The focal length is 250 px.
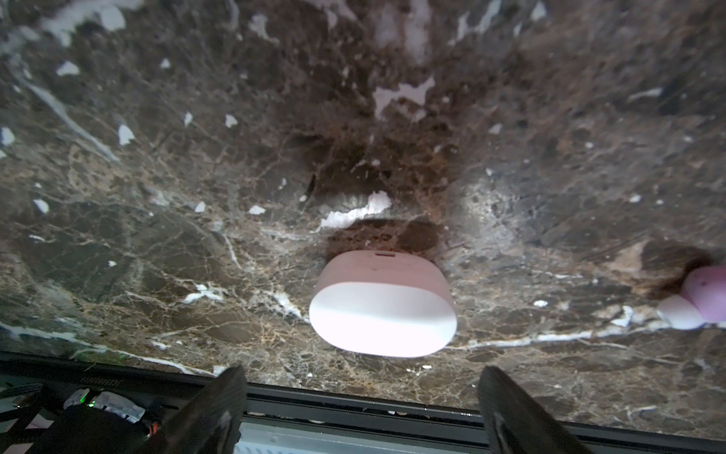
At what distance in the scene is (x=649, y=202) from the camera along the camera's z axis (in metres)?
0.091

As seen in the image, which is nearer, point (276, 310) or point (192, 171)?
point (192, 171)

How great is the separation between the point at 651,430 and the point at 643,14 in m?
0.229

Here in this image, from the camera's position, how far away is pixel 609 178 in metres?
0.088

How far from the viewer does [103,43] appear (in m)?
0.084

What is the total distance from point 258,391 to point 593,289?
0.705ft

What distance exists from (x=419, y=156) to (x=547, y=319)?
3.99 inches

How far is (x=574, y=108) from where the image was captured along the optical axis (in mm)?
79

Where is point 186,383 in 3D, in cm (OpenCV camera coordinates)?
(-13.5, 10.8, 19.8)

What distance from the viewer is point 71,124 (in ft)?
0.325

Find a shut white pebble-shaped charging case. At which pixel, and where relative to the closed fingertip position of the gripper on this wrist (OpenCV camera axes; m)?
(383, 310), offset (0.010, -0.023, 0.005)

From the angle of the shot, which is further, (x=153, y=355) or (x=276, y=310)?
(x=153, y=355)

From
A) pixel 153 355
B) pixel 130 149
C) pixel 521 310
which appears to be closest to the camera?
pixel 130 149

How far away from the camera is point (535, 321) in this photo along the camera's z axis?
0.126 metres

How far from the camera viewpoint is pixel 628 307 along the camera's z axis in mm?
116

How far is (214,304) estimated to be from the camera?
146 mm

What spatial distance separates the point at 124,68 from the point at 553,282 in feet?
0.602

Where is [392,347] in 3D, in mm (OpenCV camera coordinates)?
(14, 45, 110)
